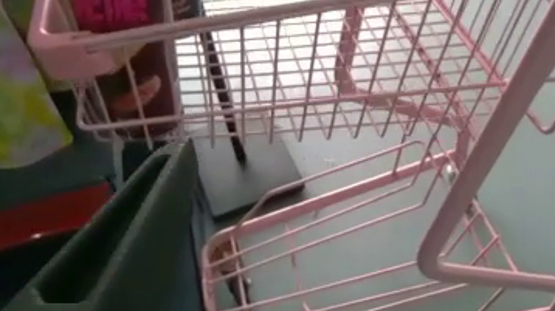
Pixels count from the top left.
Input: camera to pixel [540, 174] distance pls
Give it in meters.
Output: Its depth is about 1.149 m.
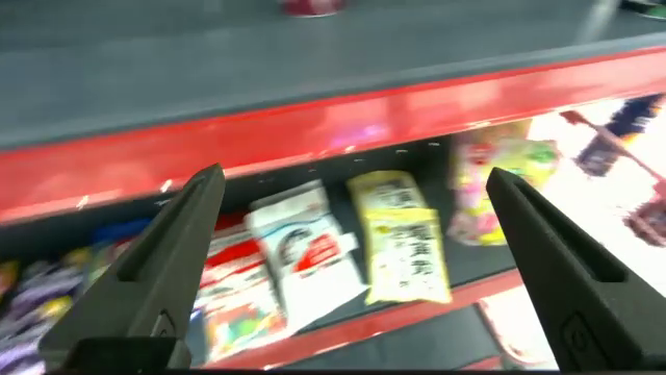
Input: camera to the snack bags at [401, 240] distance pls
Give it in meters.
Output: Its depth is about 0.613 m.
